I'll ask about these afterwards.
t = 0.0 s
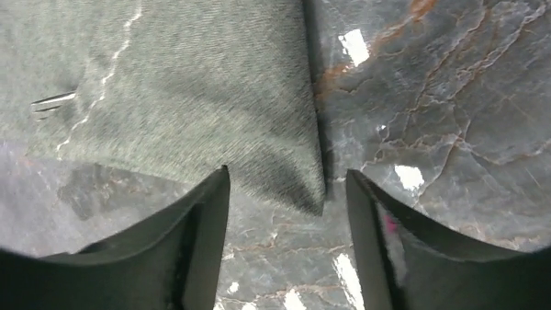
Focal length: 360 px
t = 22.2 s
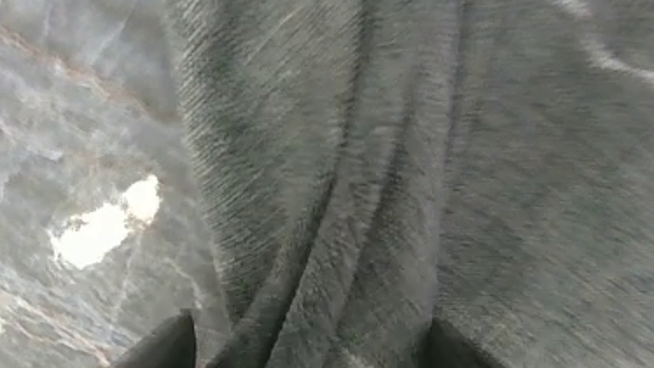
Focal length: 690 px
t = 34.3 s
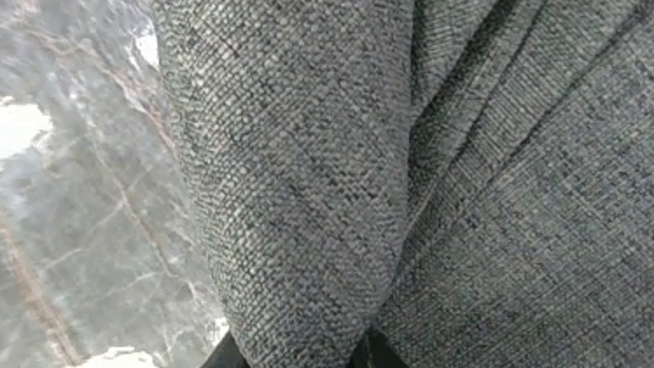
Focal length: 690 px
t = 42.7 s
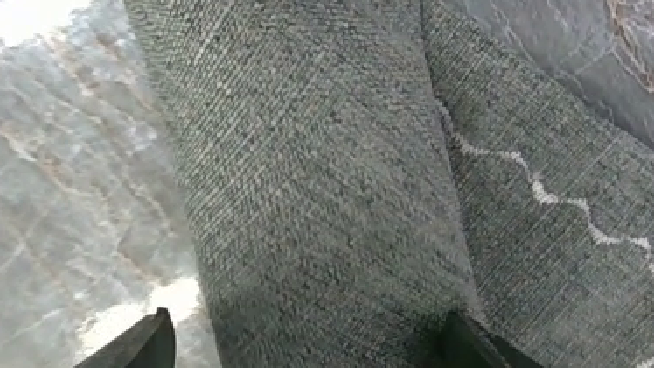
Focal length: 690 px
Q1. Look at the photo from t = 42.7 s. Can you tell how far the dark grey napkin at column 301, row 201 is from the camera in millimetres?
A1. 142

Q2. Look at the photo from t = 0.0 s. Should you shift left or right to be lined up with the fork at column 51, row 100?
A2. left

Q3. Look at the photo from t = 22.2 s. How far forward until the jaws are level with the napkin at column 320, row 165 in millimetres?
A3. 19

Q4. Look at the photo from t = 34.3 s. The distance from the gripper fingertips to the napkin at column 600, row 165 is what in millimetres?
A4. 68

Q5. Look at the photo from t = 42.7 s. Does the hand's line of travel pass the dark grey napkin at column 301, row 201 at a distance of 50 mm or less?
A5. Yes

